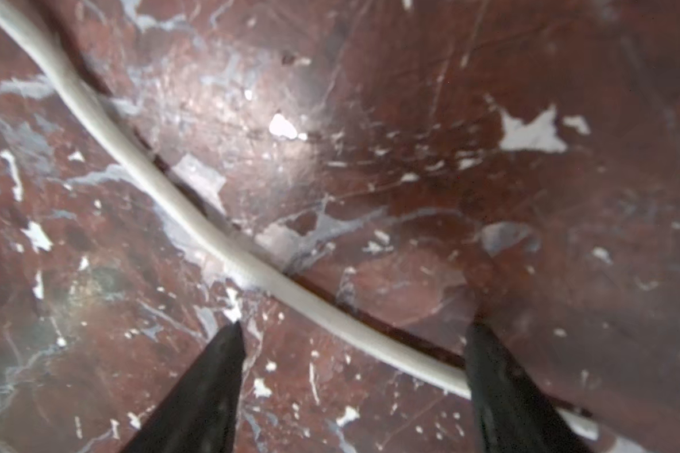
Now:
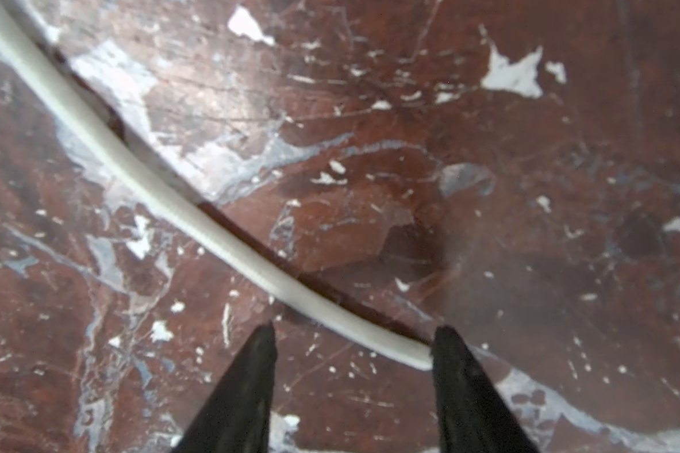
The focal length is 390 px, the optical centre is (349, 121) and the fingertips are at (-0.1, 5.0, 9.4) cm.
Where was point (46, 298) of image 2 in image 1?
[173, 358]
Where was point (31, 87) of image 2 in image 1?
[142, 194]
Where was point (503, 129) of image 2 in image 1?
[535, 186]
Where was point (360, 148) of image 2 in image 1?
[399, 217]
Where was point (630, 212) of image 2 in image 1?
out of view
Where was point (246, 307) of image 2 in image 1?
[328, 367]
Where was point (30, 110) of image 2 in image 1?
[143, 212]
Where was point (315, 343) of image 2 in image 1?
[397, 402]
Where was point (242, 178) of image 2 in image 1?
[303, 251]
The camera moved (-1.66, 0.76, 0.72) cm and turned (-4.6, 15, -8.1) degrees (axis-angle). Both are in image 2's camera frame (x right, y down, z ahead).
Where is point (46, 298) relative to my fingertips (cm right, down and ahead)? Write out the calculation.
Same point in image 1: (173, 358)
Lens distortion: small
Corrected for the turn = (173, 358) rotated by (4.6, -15, 8.1) degrees = (6, 318)
Disparity in x = 6 − 46 = -40 px
Pixels from centre = 6 − 349 = -343 px
Depth = (focal length × move right − pixels from centre × move ahead) ÷ disparity = (390 × (-1.66) − (-343) × 0.72) ÷ (-40) = (-647.4 − (-246.96)) ÷ (-40) = -400.44 ÷ (-40) = 10.0 cm
Right of the camera ≈ -7.8 cm
Down from the camera ≈ 4.2 cm
From the fingertips = (right, down, depth) − fingertips = (-7.8, 4.2, 10.0) − (-0.1, 5.0, 9.4) = (-7.7, -0.8, 0.6) cm
Would the fingertips close on that exact spot? no
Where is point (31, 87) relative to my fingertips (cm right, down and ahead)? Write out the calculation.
Same point in image 1: (142, 194)
Lens distortion: small
Corrected for the turn = (142, 194) rotated by (4.6, -15, 8.1) degrees = (-19, 130)
Disparity in x = -19 − 31 = -50 px
Pixels from centre = -19 − 349 = -368 px
Depth = (focal length × move right − pixels from centre × move ahead) ÷ disparity = (390 × (-1.66) − (-368) × 0.72) ÷ (-50) = (-647.4 − (-264.96)) ÷ (-50) = -382.44 ÷ (-50) = 7.6 cm
Right of the camera = (x − centre x) × depth ÷ focal length = (31 − 349) × 7.6 ÷ 390 = -6.2 cm
Down from the camera = (y − centre y) × depth ÷ focal length = (87 − 121) × 7.6 ÷ 390 = -0.7 cm
From the fingertips = (right, down, depth) − fingertips = (-6.2, -0.7, 7.6) − (-0.1, 5.0, 9.4) = (-6.1, -5.7, -1.8) cm
Would the fingertips close on that exact spot? no
